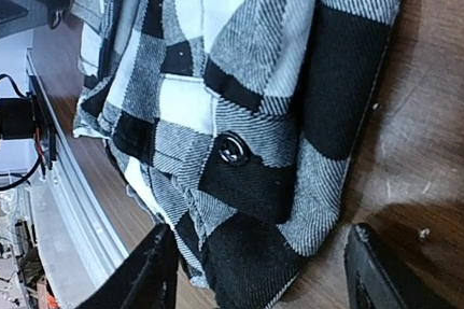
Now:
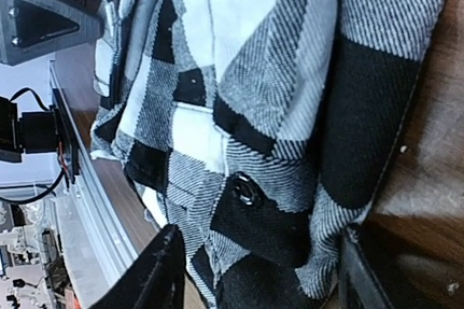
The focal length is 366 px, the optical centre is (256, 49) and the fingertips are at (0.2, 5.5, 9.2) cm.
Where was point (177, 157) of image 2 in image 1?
[164, 126]
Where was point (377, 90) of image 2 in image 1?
[354, 49]
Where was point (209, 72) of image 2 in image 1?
[197, 43]
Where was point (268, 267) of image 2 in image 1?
[253, 225]
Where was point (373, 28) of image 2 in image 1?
out of view
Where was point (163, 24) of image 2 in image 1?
[153, 0]
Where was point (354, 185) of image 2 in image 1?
[336, 136]
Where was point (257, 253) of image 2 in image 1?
[243, 211]
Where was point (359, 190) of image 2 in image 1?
[340, 141]
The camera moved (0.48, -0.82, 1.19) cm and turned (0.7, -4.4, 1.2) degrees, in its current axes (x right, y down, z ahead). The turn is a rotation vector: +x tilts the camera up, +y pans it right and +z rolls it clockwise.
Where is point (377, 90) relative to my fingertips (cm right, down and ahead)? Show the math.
In image 1: (354, 49)
Lens distortion: small
Corrected for the turn = (354, 49) rotated by (-0.7, 4.4, -1.2) degrees = (385, 51)
Shift in y = 51 - 90 = -39 px
Pixels from centre = 51 - 49 = 2 px
Depth = (focal length * move down - pixels from centre * move ahead) / shift = (366 * (-0.82) - 2 * 1.19) / (-39) = (-300.12 - 2.38) / (-39) = -302.5 / (-39) = 7.8 cm
Right of the camera = (x - centre x) * depth / focal length = (377 - 256) * 7.8 / 366 = 2.6 cm
Down from the camera = (y - centre y) * depth / focal length = (90 - 49) * 7.8 / 366 = 0.9 cm
Offset = (right, down, depth) - fingertips = (2.6, 0.9, 7.8) - (0.2, 5.5, 9.2) = (2.4, -4.6, -1.4) cm
Would closing now pinch that exact spot? no
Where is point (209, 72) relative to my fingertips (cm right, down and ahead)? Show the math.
In image 1: (197, 43)
Lens distortion: small
Corrected for the turn = (197, 43) rotated by (-0.7, 4.4, -1.2) degrees = (225, 48)
Shift in y = 48 - 72 = -24 px
Pixels from centre = 48 - 49 = -1 px
Depth = (focal length * move down - pixels from centre * move ahead) / shift = (366 * (-0.82) - (-1) * 1.19) / (-24) = (-300.12 - (-1.19)) / (-24) = -298.93 / (-24) = 12.5 cm
Right of the camera = (x - centre x) * depth / focal length = (209 - 256) * 12.5 / 366 = -1.6 cm
Down from the camera = (y - centre y) * depth / focal length = (72 - 49) * 12.5 / 366 = 0.8 cm
Offset = (right, down, depth) - fingertips = (-1.6, 0.8, 12.5) - (0.2, 5.5, 9.2) = (-1.8, -4.7, 3.3) cm
Would closing now pinch that exact spot? no
